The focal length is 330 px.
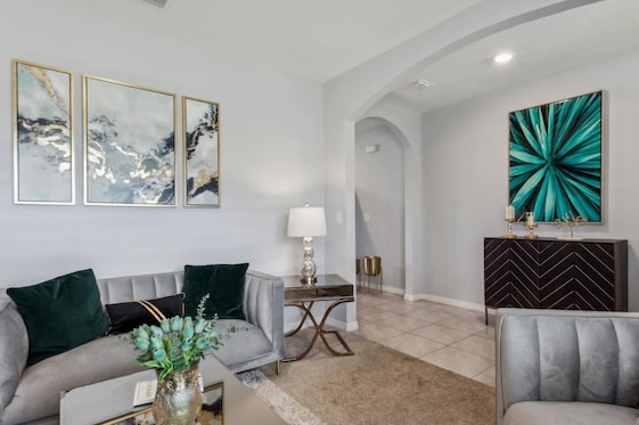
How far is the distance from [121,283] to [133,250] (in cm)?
32

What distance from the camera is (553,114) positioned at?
3.61 metres

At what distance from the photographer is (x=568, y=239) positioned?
3.15 meters

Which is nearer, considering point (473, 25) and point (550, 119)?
point (473, 25)

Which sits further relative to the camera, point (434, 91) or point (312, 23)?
point (434, 91)

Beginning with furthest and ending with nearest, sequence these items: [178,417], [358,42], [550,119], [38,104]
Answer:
[550,119], [358,42], [38,104], [178,417]

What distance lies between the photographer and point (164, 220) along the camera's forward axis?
291cm

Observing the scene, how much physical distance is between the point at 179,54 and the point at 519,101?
372cm

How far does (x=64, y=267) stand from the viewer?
2.46m

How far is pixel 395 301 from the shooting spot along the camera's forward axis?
4895 mm

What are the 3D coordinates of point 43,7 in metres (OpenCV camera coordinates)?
(-1.95, -1.45, 2.47)

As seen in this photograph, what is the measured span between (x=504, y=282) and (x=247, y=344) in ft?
9.35

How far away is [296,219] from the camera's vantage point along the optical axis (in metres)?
3.17

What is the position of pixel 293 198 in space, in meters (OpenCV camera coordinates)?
(-0.29, -0.15, 3.70)

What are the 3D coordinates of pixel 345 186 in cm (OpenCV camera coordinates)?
(29, -28, 366)

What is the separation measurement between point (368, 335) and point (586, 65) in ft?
11.7

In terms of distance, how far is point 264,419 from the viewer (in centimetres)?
128

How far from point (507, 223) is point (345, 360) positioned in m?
2.62

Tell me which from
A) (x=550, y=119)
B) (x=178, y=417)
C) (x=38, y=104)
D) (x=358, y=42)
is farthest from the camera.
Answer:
(x=550, y=119)

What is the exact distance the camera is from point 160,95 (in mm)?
2915

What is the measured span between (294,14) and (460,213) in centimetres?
323

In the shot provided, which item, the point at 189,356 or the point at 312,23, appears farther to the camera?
the point at 312,23

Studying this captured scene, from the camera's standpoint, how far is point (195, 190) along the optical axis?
10.0 ft
